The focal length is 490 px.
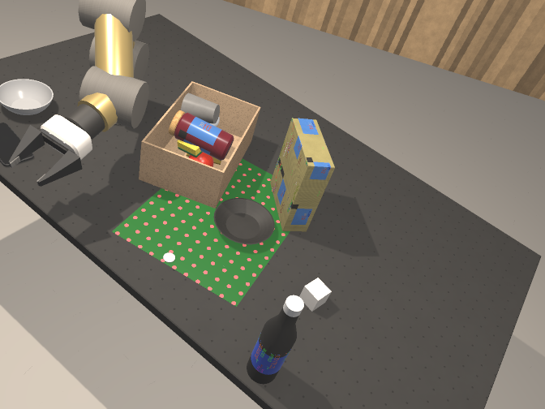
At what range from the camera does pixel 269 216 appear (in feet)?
3.893

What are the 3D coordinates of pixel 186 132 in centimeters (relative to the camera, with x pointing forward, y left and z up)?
(116.7, 20.6, 17.1)

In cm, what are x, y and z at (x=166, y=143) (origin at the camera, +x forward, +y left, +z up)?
(129.7, 28.0, 16.2)

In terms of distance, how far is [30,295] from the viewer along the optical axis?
1726mm

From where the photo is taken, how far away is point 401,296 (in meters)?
1.142

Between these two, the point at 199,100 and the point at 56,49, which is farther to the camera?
the point at 56,49

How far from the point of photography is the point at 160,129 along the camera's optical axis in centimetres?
120.4

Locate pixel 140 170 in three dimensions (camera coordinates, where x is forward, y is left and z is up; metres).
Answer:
(1.172, 0.315, 0.082)

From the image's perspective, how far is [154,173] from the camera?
1.167 meters

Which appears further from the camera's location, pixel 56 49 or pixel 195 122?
pixel 56 49

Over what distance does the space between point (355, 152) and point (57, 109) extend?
0.853 m

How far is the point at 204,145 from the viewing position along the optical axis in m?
1.174

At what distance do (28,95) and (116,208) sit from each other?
447 mm

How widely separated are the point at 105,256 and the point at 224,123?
21.31 inches

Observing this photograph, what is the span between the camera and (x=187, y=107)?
1.223m

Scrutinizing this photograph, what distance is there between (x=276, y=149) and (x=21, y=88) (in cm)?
69.5

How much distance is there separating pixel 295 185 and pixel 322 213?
188 millimetres

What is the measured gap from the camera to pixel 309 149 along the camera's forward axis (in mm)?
1082

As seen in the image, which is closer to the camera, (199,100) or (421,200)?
(199,100)

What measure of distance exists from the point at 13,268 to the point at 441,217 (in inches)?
58.58

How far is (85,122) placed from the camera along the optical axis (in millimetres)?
988
